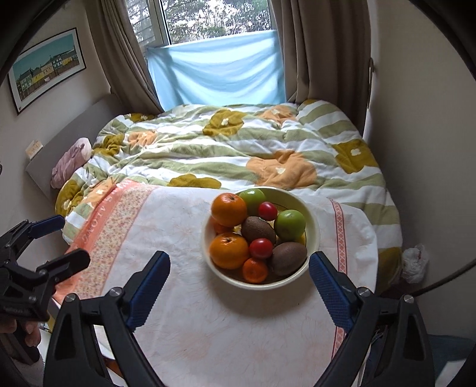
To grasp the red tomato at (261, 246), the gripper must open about 3 cm.
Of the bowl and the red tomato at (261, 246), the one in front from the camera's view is the red tomato.
